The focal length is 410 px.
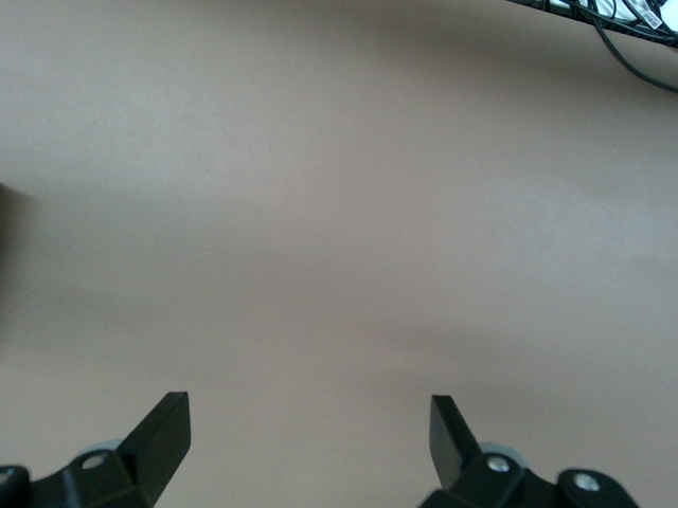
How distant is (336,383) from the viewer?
1.933 ft

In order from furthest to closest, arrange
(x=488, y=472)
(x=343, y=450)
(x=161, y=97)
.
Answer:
(x=343, y=450)
(x=161, y=97)
(x=488, y=472)

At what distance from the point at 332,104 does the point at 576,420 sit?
0.582m

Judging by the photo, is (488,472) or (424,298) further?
(424,298)

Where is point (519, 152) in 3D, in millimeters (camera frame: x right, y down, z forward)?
(248, -143, 569)

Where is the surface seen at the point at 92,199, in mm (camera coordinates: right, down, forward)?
(-341, -77, 557)

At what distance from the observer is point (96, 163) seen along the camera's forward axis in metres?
0.553

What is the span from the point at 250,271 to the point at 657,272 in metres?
0.585

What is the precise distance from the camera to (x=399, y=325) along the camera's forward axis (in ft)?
1.918

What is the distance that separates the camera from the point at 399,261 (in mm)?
577

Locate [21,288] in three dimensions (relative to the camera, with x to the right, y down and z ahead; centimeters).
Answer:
(-44.5, 4.6, 56.4)

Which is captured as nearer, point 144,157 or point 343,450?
point 144,157

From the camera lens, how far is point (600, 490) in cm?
9.2

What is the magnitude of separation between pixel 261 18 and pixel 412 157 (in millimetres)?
275

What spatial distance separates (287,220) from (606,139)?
46.1 cm

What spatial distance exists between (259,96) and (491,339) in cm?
47.0

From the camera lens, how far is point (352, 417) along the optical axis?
59.4 centimetres

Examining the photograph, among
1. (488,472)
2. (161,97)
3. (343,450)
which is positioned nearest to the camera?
(488,472)

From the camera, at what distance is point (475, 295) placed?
58.4cm

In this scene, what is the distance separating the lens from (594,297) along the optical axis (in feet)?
1.933

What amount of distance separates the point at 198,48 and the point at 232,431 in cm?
53.6

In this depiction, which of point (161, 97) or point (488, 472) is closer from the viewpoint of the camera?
point (488, 472)

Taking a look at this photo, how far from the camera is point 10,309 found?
0.566m
